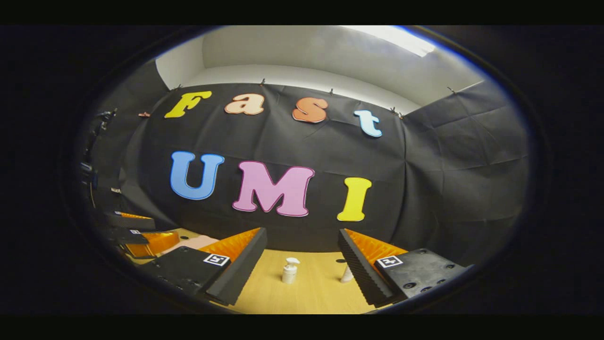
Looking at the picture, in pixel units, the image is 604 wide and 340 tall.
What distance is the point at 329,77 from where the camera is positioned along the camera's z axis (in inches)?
33.79

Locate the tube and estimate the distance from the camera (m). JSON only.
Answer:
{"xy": [347, 274], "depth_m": 0.408}

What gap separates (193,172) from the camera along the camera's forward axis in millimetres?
609

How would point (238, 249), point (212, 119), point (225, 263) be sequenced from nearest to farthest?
point (225, 263) < point (238, 249) < point (212, 119)

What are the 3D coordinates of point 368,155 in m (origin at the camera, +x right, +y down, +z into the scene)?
(0.375, -0.169, 0.739)

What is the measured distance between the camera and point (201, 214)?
0.61 m

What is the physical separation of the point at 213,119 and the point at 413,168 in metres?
1.31

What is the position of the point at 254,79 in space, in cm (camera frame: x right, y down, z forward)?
(-39.0, -94.2, 79.5)

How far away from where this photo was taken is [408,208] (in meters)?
0.71

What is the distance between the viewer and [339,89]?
2.799ft

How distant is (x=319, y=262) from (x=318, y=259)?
2.9 cm

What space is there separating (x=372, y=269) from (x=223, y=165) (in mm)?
741

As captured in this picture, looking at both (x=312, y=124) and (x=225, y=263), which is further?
(x=312, y=124)

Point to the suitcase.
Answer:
(196, 242)

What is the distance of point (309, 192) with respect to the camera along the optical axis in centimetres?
68.9

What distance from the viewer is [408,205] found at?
716mm

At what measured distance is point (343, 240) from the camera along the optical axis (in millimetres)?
121

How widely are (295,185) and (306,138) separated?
278mm

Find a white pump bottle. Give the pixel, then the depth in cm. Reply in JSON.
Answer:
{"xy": [289, 270], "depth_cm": 38.2}

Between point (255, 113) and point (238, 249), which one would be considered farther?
point (255, 113)
